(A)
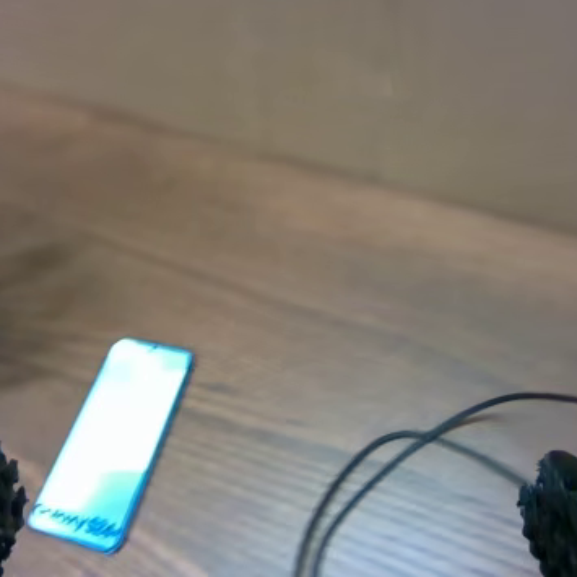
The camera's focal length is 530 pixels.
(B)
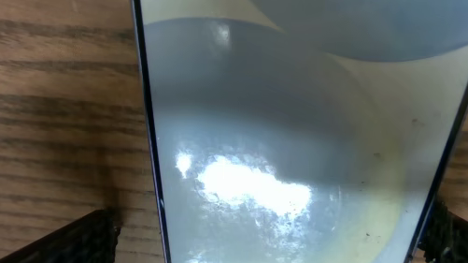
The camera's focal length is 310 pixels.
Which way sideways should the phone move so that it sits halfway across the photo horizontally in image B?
left

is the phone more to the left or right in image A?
left

